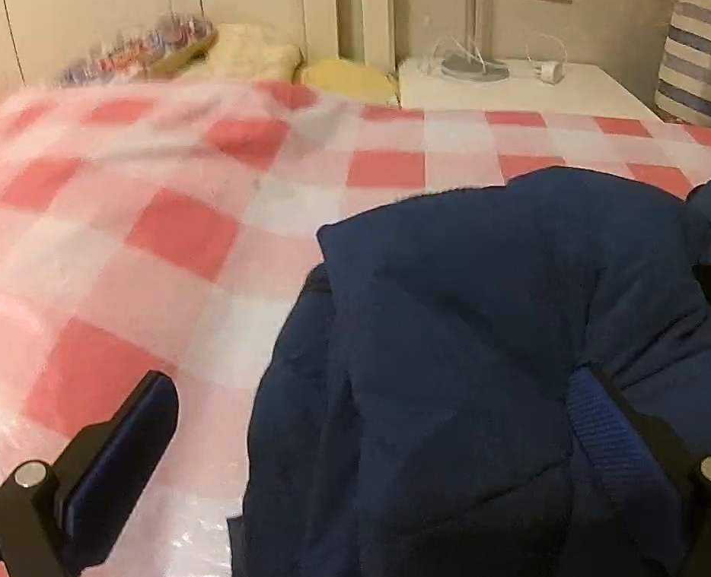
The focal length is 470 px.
[request] Which of the surface at (x=301, y=103) and the surface at (x=123, y=299) is at the greater distance from the camera?
A. the surface at (x=123, y=299)
B. the surface at (x=301, y=103)
[reply] B.
[request] Which of the surface at (x=514, y=47) and the surface at (x=187, y=324) is at the greater distance from the camera?
A. the surface at (x=514, y=47)
B. the surface at (x=187, y=324)
[reply] A.
[request] Which of the surface at (x=316, y=215) and the surface at (x=251, y=333) is at the greater distance from the camera?
A. the surface at (x=316, y=215)
B. the surface at (x=251, y=333)
[reply] A.
[request] What is the depth value of the surface at (x=210, y=179)?
A. 23.9 in
B. 49.1 in
C. 5.6 in
D. 11.6 in
[reply] D.
